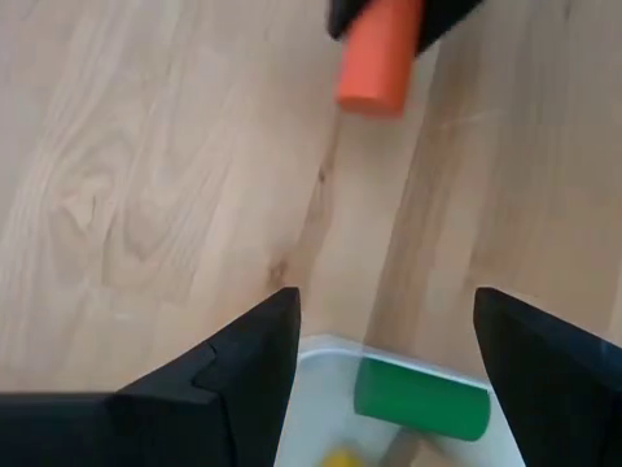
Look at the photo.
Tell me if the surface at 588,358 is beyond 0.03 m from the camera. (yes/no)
Yes.
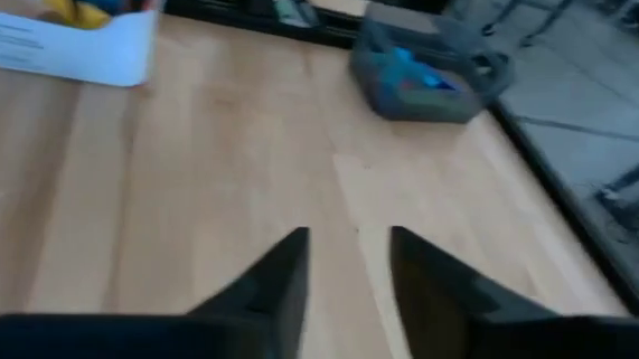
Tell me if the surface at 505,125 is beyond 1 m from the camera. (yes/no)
No.
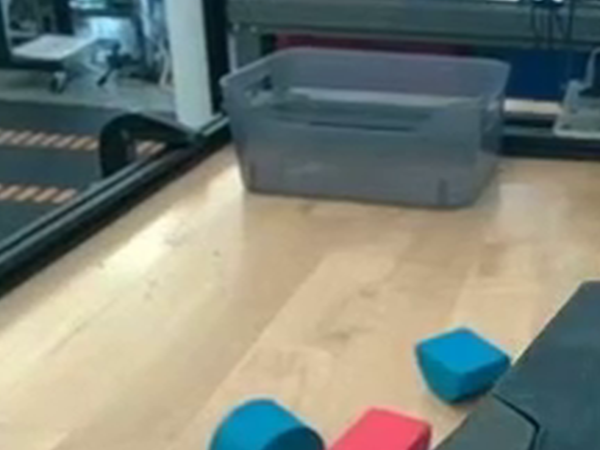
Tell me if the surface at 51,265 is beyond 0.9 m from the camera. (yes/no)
No.
